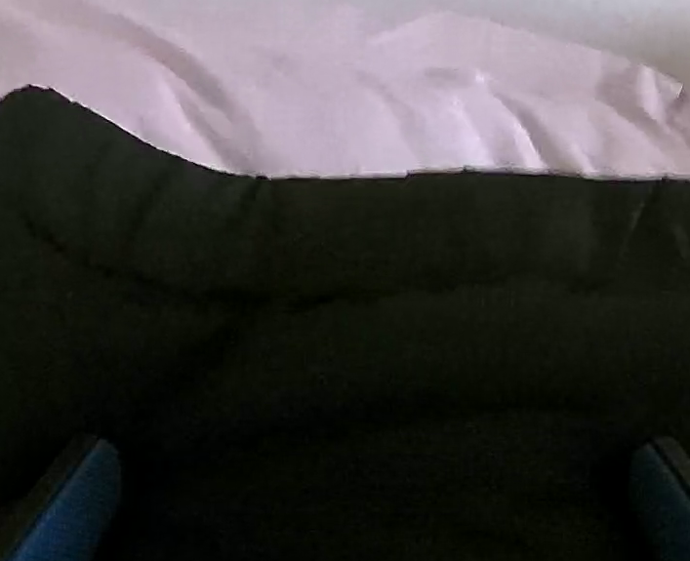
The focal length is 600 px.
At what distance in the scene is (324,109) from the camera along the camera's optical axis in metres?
0.238

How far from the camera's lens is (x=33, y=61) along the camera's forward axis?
201mm

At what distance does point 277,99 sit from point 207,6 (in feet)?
0.284

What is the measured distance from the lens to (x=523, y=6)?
1.296ft

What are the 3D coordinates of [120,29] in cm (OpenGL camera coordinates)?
(-9.9, 10.9, -23.1)

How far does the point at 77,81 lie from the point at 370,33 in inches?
6.49

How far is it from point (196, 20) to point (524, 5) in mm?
259

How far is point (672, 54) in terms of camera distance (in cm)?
42.8

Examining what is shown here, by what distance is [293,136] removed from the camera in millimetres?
220

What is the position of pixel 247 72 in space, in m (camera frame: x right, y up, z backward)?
(-0.041, 0.086, -0.235)

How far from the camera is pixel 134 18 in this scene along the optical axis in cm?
24.1

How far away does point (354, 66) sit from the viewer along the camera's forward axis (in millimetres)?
270

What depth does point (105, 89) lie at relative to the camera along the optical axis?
20.1cm

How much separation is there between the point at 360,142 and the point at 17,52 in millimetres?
148

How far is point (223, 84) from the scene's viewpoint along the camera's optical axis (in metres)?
0.222

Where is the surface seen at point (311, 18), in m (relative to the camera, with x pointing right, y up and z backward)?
(-0.019, 0.139, -0.296)
